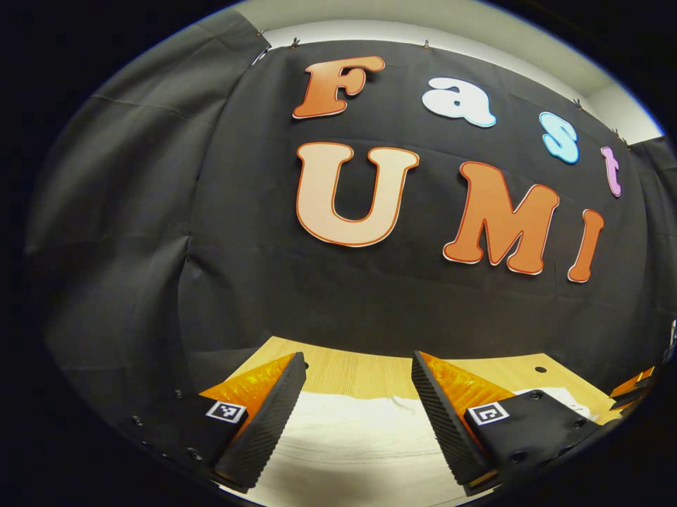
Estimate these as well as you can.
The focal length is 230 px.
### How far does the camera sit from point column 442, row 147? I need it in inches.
That's 19.0 inches.

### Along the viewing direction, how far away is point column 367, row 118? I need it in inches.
Roughly 20.1 inches from the viewpoint.

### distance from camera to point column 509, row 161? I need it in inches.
Roughly 17.7 inches.

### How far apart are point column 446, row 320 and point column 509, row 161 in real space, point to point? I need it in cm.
It's about 56.0 centimeters.

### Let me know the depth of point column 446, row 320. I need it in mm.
Maybe 563 millimeters.

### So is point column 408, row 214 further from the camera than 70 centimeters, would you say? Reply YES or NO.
NO

